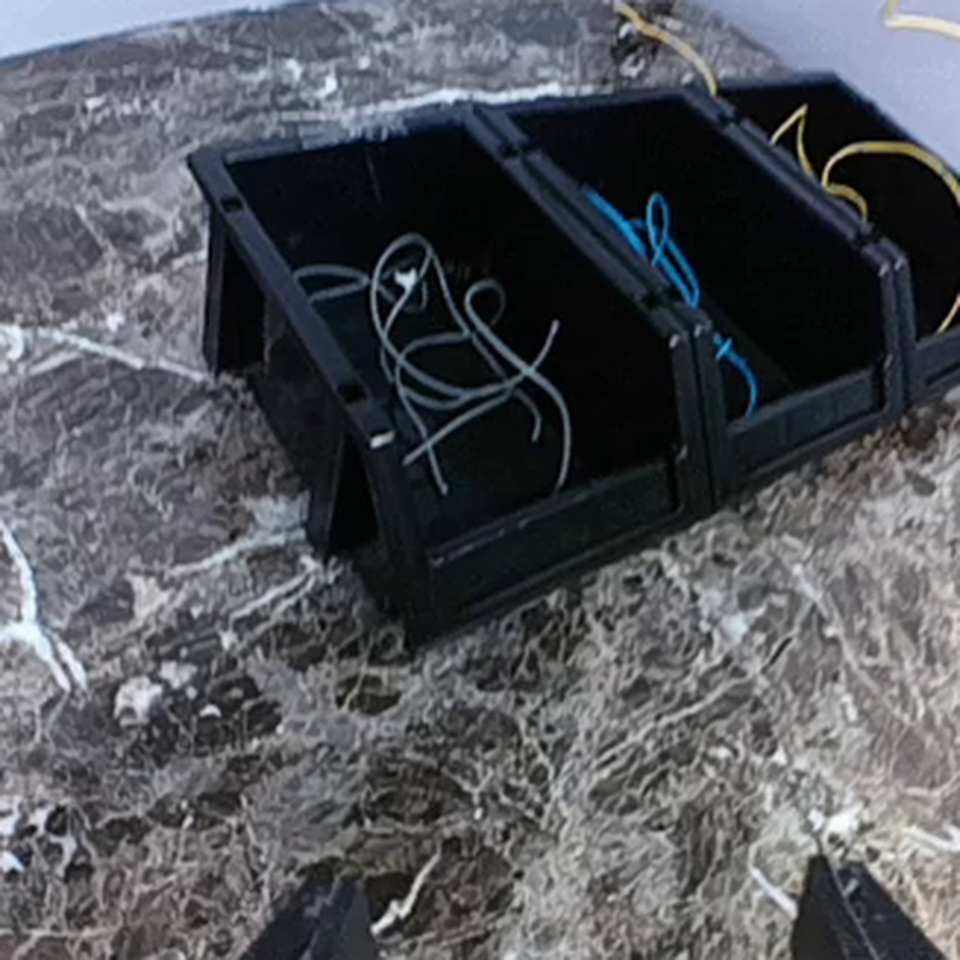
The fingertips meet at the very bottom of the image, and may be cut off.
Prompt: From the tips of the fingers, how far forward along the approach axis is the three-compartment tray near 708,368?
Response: 0.25 m

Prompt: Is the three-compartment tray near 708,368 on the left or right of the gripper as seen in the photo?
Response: right

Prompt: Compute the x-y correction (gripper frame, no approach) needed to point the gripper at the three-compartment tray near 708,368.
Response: right 0.04 m and down 0.04 m

